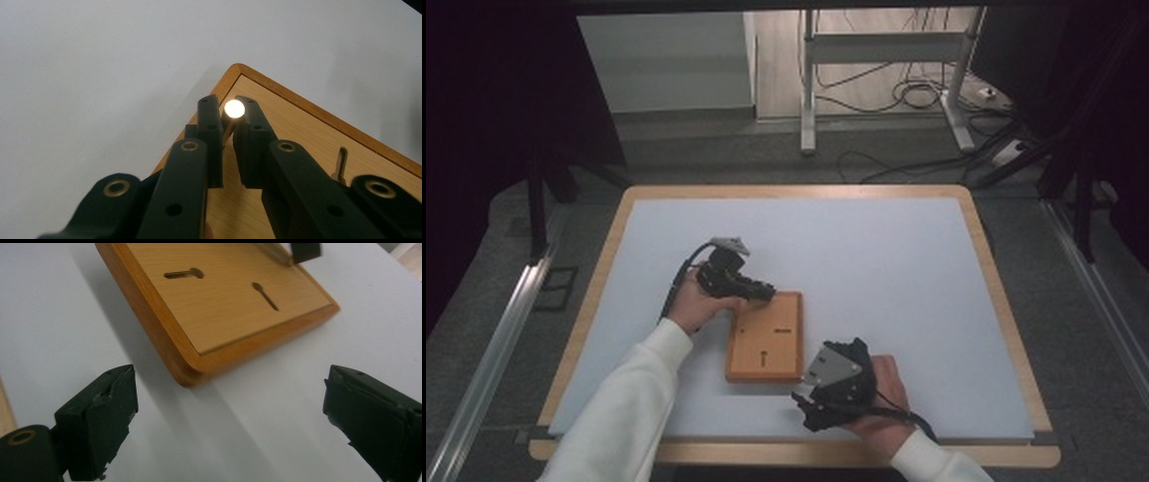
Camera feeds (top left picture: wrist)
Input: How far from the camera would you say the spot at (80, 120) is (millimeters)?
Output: 118 millimetres
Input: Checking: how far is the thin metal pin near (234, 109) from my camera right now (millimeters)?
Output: 93 millimetres
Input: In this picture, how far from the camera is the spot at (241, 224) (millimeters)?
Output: 94 millimetres
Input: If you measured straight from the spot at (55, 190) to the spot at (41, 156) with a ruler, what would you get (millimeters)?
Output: 18 millimetres
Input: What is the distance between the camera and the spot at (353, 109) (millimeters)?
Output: 195 millimetres
